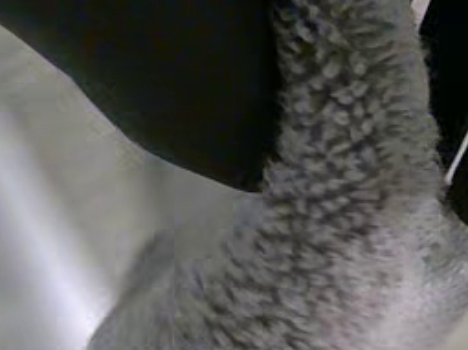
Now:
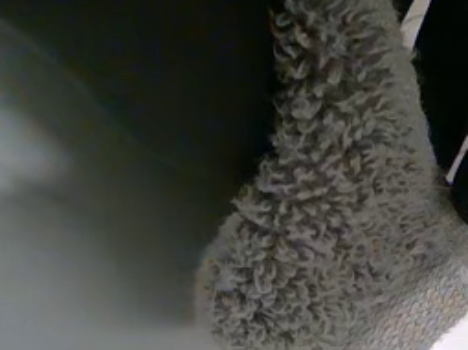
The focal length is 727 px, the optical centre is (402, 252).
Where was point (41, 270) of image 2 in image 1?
out of view
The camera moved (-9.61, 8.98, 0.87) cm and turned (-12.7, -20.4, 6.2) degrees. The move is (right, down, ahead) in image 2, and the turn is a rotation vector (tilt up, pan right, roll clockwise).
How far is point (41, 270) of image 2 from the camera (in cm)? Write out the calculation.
Match in image 1: out of view, so can't triangulate
Depth ~ 16.0 cm
